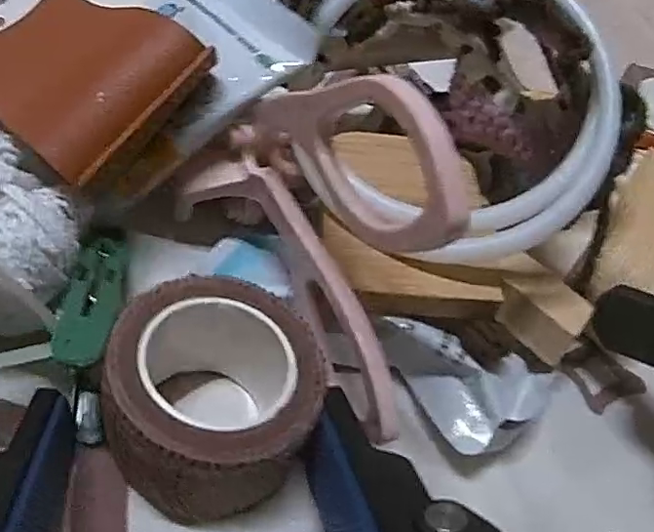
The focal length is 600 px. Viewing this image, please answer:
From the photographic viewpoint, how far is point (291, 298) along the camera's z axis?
0.458 feet

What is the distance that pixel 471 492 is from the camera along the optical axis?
12.7 centimetres

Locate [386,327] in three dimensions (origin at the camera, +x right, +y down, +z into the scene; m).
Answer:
(0.014, 0.014, 0.134)

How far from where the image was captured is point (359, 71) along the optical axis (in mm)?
149

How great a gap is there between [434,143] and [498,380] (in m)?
0.070

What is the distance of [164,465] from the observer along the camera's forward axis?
9.5 centimetres

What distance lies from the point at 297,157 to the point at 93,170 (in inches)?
1.82

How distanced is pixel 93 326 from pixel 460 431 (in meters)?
0.083

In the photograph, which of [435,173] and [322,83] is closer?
[435,173]

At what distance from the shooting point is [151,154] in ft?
0.434

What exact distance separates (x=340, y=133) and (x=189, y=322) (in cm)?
6.5

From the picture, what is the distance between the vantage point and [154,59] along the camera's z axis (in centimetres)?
12.7

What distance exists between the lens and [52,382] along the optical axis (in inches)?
4.60

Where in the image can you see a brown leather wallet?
(94,81)

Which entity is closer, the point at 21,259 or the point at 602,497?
the point at 21,259

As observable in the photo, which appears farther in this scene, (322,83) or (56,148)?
(322,83)

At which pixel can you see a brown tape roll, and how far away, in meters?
(214, 401), 0.123 meters

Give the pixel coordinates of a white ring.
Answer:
(569, 129)

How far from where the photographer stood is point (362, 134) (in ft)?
0.494

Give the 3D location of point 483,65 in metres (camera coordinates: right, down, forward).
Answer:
(0.043, -0.050, 0.146)
